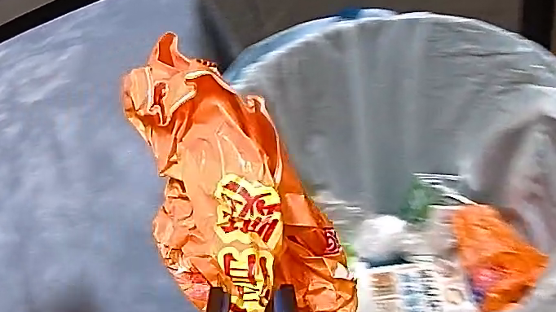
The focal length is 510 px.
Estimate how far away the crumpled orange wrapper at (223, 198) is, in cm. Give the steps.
Real size ~ 4.4 cm
Endpoints: (152, 238), (290, 162)
Size in the image = sqrt((290 - 152)**2 + (238 - 162)**2) = 158 px
Distance = focal length * real size / size in the image = 510 * 4.4 / 158 = 14.2 cm
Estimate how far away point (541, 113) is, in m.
0.285
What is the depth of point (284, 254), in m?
0.126
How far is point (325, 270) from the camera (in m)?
0.139
